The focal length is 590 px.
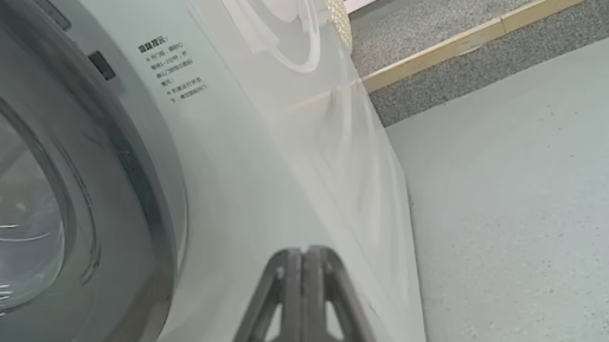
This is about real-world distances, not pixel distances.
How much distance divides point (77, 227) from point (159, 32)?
0.17m

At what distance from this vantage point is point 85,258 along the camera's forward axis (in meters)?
0.48

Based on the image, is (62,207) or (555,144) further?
(555,144)

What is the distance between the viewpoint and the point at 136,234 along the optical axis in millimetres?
432

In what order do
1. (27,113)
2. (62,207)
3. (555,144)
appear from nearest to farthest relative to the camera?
1. (27,113)
2. (62,207)
3. (555,144)

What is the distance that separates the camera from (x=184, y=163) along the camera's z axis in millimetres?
462

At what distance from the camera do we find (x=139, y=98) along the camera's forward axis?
0.44m

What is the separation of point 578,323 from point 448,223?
0.27 meters

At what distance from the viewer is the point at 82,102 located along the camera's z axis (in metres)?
0.37

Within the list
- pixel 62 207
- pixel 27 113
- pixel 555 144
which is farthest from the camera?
pixel 555 144

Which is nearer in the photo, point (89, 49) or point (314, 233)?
point (89, 49)

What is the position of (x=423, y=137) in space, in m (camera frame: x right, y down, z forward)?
(0.221, -0.061, 1.095)

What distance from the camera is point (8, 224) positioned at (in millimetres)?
563

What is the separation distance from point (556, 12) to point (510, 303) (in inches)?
23.75

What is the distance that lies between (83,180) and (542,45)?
927mm

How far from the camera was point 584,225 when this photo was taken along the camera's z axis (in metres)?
0.75

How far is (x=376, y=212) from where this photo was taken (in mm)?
679

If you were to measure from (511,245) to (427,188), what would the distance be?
0.21 metres

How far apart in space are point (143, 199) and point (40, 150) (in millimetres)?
86

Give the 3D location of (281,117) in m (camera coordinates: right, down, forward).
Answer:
(-0.020, -0.044, 0.481)

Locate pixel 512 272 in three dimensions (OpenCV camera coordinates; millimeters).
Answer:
(264, 131, 742)

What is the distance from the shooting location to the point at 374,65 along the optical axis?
1.15 meters
